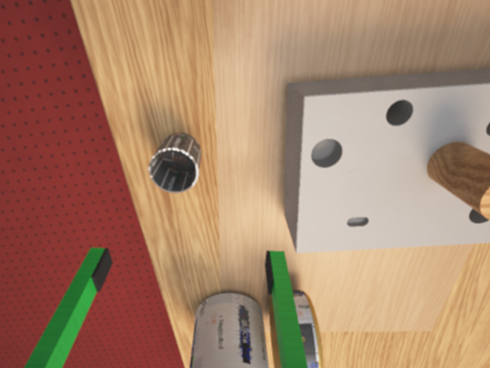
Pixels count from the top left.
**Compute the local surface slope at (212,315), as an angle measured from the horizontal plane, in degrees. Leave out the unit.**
90

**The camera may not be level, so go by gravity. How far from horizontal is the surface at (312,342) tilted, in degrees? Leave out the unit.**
51

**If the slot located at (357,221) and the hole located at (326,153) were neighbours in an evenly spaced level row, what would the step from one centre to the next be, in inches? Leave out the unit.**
2.3

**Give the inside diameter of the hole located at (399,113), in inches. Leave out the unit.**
0.6

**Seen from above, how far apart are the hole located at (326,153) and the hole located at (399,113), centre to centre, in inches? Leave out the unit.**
1.8

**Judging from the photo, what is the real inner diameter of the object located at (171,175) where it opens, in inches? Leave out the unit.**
1.3

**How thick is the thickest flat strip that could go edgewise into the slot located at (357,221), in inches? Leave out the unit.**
0.3

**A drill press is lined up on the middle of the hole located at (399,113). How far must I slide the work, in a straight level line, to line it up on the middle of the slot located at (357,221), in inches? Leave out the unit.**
3.0

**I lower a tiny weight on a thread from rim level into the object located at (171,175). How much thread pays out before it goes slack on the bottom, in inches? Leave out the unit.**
1.3

